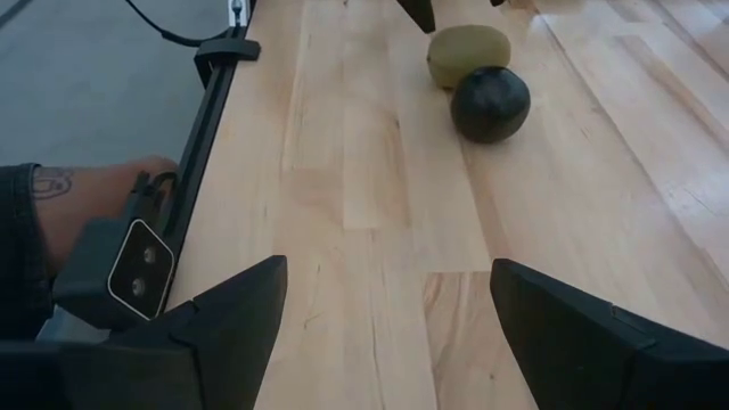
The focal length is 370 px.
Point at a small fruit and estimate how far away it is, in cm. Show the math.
Pixel: (469, 47)
Edges: (429, 66), (505, 35)
Span in pixels = √((505 − 429)² + (66 − 35)²) = 82 px
Real span ≈ 6.9 cm
Depth = focal length × real span ÷ span in pixels = 370 × 6.9 ÷ 82 = 31.1 cm
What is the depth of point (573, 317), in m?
0.071
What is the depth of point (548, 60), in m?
0.370
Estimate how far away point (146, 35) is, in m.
1.906
